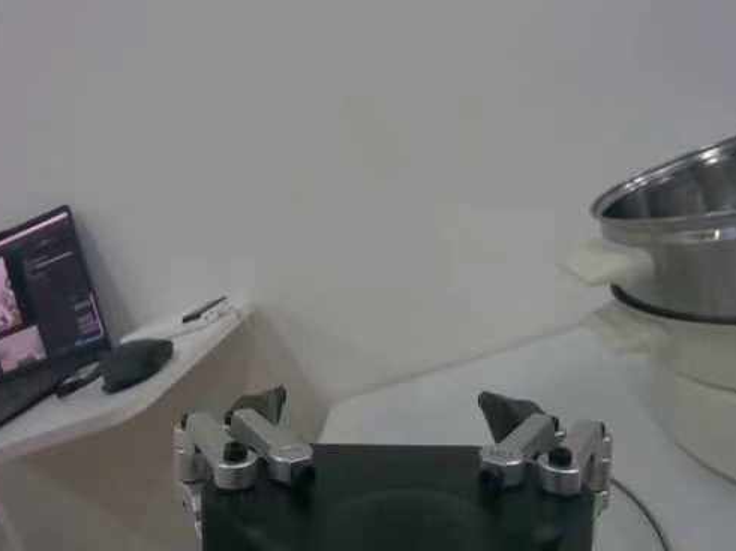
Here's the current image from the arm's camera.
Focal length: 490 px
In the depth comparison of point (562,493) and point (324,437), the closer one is point (562,493).
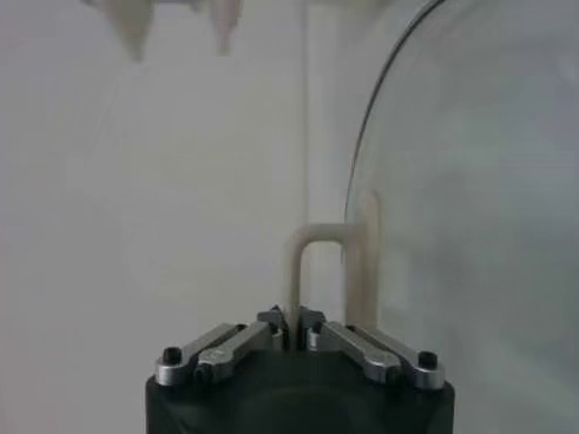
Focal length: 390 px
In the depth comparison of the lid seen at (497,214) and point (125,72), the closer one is the lid seen at (497,214).
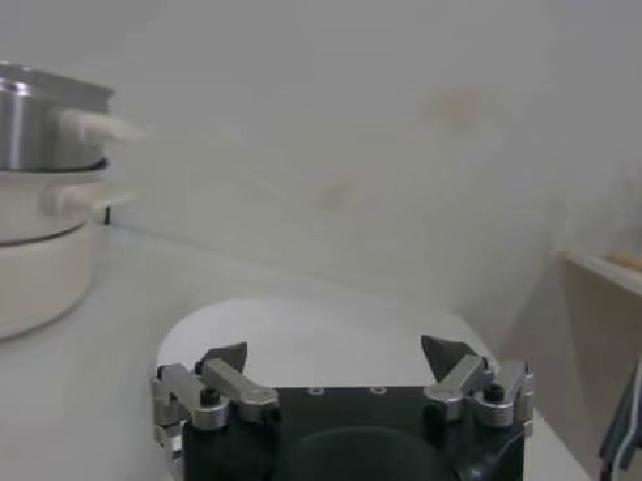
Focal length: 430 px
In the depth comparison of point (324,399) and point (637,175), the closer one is point (324,399).
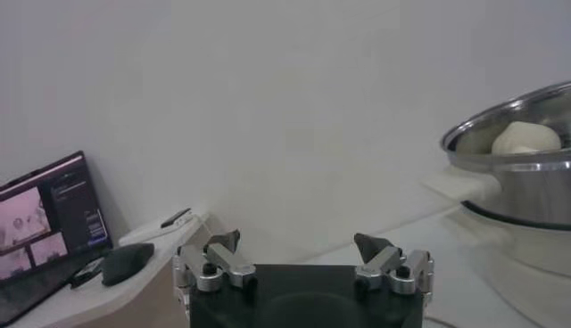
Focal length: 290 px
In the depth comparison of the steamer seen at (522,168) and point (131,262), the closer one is the steamer seen at (522,168).
